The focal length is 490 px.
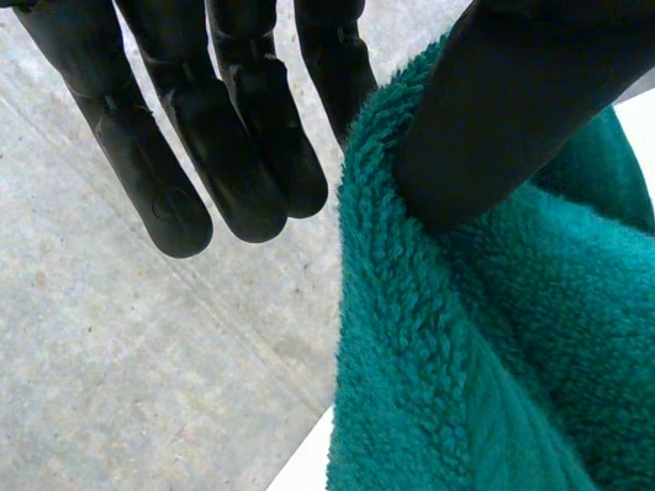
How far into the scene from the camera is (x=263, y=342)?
0.689 meters

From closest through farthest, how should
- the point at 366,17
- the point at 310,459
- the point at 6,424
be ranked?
the point at 6,424 → the point at 310,459 → the point at 366,17

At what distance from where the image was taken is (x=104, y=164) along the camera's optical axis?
636mm

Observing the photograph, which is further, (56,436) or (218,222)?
(218,222)

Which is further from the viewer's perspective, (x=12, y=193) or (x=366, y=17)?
(x=366, y=17)

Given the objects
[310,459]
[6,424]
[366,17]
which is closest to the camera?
[6,424]

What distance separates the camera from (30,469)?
54.3cm

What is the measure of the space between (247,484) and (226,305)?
0.790ft

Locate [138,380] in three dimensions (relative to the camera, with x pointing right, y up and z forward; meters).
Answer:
(-0.241, -0.172, 0.609)

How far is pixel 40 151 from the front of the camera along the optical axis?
1.980 ft

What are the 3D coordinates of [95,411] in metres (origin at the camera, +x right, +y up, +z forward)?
(-0.284, -0.203, 0.581)

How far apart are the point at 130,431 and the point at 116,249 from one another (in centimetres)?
23.0

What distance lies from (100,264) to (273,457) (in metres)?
0.349

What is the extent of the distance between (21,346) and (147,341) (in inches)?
5.65

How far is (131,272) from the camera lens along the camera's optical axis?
62.7 cm

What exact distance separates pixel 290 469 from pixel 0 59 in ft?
2.159

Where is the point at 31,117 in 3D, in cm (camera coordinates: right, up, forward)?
(-38.3, 16.5, 60.6)

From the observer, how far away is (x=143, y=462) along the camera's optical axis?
1.952 feet

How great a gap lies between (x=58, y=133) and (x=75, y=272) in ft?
0.604

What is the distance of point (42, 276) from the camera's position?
0.581 m

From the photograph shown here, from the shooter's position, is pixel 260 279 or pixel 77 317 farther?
pixel 260 279

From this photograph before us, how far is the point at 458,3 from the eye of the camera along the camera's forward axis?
0.988 m

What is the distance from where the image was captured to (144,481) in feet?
1.942
